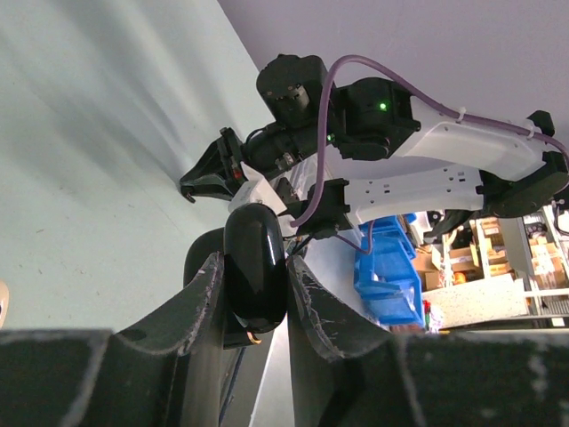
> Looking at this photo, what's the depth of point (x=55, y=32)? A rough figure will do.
399 mm.
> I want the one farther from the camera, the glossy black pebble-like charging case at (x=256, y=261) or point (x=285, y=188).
Point (x=285, y=188).
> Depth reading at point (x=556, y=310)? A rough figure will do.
3566 mm.
